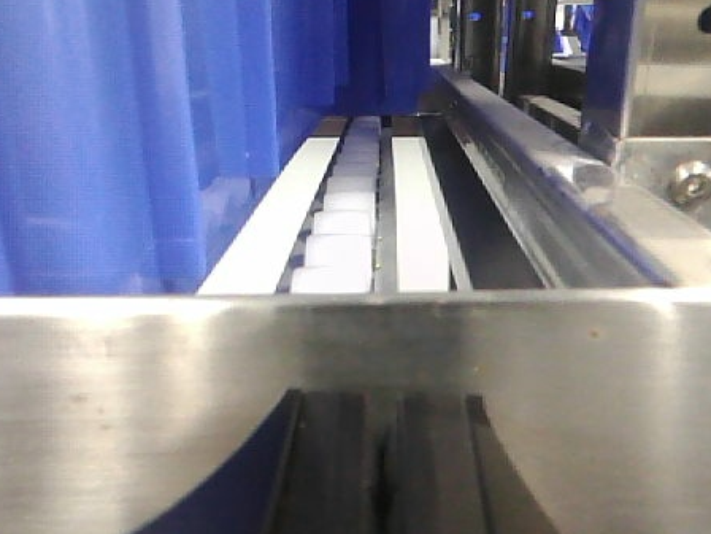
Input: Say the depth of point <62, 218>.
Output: Approximately 17.3 centimetres.
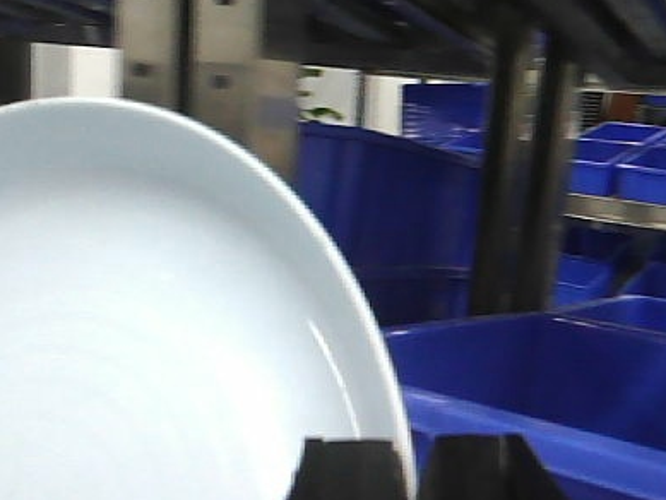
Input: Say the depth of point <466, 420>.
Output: Approximately 39.1 centimetres.
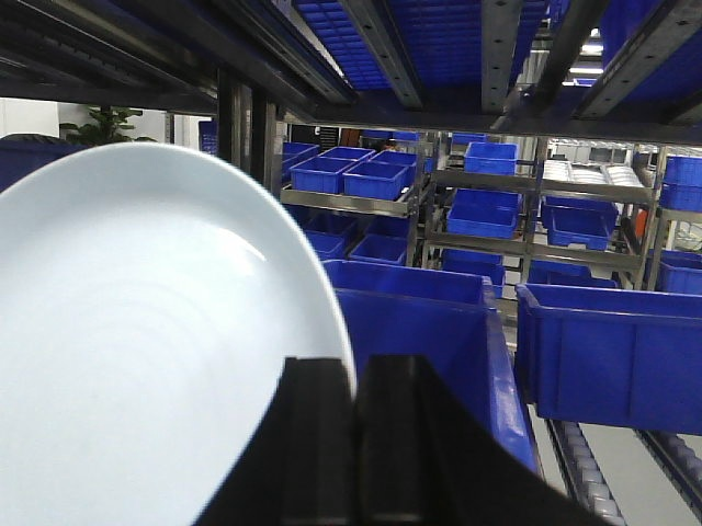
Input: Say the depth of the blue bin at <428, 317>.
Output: Approximately 67.9 centimetres.
